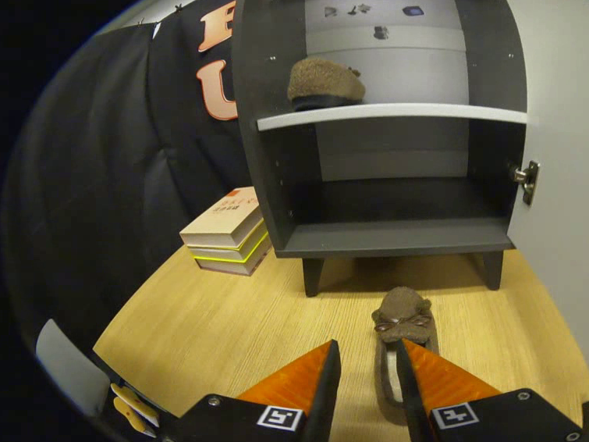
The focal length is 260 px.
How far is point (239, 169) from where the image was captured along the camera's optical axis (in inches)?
33.58

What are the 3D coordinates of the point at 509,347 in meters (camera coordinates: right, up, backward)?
(0.267, -0.192, -0.203)

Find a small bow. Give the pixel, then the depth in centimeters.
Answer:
(403, 322), 23.2 centimeters

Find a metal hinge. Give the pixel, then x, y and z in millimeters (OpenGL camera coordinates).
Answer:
(528, 179), at (249, 61, -190)

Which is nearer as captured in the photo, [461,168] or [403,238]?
[403,238]

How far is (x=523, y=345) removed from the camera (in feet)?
0.638

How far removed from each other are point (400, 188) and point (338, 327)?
12.47 inches

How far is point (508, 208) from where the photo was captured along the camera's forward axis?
0.273 metres

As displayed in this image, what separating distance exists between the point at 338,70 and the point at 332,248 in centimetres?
26.7

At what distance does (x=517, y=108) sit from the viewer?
0.673ft

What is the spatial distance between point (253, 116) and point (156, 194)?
0.791 meters

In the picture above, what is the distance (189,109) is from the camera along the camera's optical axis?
805 mm

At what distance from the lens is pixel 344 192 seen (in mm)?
486

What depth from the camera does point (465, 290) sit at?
32.4 centimetres

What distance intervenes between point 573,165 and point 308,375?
27.1cm

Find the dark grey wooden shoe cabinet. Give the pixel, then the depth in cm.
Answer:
(397, 237), 31.1 cm

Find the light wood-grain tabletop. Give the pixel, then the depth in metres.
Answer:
(210, 338), 0.354 metres

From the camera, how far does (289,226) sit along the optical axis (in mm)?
362

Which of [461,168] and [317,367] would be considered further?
[461,168]

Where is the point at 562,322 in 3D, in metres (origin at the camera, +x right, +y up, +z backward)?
(0.385, -0.173, -0.189)

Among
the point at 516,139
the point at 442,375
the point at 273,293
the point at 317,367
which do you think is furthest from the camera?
the point at 273,293

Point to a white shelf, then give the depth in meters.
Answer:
[397, 111], 0.216 meters
